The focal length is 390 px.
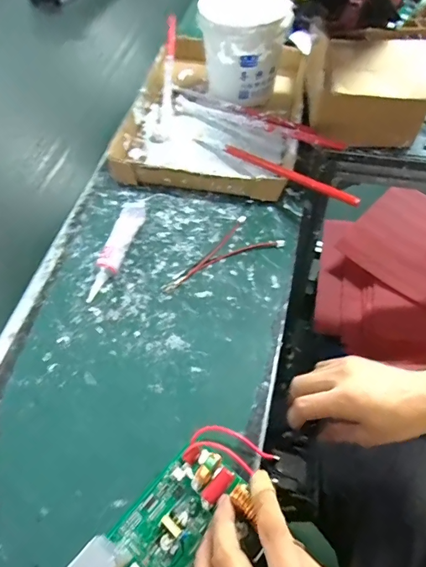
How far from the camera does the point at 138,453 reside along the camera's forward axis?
35.0 cm

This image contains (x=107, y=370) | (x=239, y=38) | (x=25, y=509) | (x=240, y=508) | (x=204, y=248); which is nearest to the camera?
(x=240, y=508)

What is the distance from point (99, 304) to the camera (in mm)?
430

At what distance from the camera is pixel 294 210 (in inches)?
19.56

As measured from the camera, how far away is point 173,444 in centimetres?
35.5

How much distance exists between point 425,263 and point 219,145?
2.188 ft

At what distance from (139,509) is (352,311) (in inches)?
29.09

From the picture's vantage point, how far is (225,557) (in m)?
0.257

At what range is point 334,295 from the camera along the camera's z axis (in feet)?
3.112

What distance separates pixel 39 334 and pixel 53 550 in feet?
0.651

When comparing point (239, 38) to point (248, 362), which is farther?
point (239, 38)

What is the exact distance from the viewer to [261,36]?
21.00 inches

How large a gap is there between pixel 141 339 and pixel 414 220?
32.83 inches

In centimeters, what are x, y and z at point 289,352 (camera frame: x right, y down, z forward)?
(22.3, 20.3, 114.8)

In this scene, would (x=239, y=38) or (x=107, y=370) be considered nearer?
(x=107, y=370)

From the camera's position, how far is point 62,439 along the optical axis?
357mm

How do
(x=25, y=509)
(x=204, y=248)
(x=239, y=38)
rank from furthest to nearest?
(x=239, y=38) → (x=204, y=248) → (x=25, y=509)

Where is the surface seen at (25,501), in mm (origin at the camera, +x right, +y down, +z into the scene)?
(-158, 184, 330)

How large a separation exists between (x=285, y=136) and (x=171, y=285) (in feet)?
0.892

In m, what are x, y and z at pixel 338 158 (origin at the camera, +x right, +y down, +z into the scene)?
(0.181, -0.180, 0.565)

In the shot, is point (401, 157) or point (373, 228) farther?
point (373, 228)

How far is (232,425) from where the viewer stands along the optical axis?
0.362 m

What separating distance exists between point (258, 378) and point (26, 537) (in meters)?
0.235
